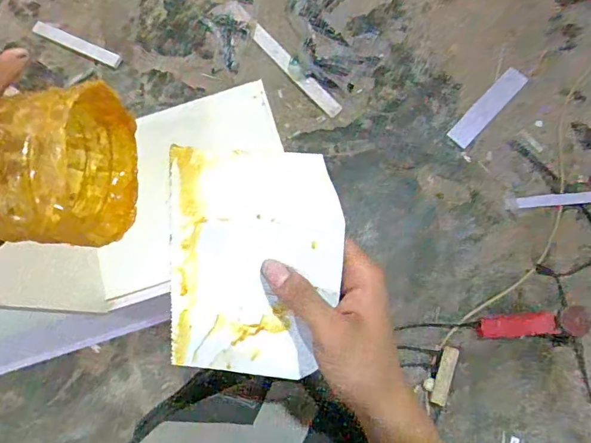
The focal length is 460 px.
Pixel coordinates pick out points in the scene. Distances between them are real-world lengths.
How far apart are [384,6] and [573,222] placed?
0.982 m

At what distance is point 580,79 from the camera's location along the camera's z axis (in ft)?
5.019

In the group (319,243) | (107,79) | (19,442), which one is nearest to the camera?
(319,243)

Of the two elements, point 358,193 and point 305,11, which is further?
point 305,11

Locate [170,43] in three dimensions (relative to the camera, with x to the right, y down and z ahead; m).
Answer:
(-0.446, -0.636, 1.642)

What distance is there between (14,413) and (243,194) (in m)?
1.410

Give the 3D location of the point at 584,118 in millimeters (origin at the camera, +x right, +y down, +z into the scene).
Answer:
(986, -351, 1568)

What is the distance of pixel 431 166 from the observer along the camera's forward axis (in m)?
1.482

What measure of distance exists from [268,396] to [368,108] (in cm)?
128.4

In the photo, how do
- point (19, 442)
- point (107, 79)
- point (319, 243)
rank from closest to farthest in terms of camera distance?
1. point (319, 243)
2. point (19, 442)
3. point (107, 79)

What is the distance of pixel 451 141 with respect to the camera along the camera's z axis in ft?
5.006

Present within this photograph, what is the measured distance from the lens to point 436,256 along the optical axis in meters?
1.415

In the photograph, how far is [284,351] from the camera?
318mm

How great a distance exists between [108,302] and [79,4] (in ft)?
4.200

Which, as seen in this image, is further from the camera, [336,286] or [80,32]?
[80,32]

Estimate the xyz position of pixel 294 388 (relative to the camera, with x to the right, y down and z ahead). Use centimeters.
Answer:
(-0.1, 14.3, 39.5)

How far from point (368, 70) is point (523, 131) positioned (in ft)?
1.856

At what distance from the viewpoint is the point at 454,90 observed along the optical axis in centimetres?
159.4

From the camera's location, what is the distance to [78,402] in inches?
52.89

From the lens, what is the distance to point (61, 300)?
36.08 inches

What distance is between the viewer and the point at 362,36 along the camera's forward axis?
1.638 metres

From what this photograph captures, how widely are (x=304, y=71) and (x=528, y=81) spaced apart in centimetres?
76.2

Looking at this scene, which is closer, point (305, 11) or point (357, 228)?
point (357, 228)
